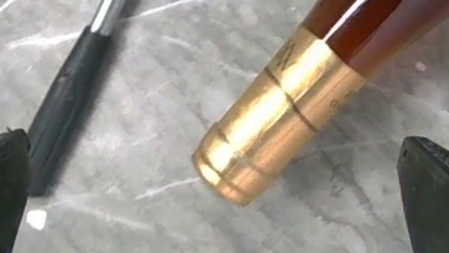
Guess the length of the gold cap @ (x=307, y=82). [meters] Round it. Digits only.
0.06

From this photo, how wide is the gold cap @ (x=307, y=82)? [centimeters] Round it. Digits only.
3

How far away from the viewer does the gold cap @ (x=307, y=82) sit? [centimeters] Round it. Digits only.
21

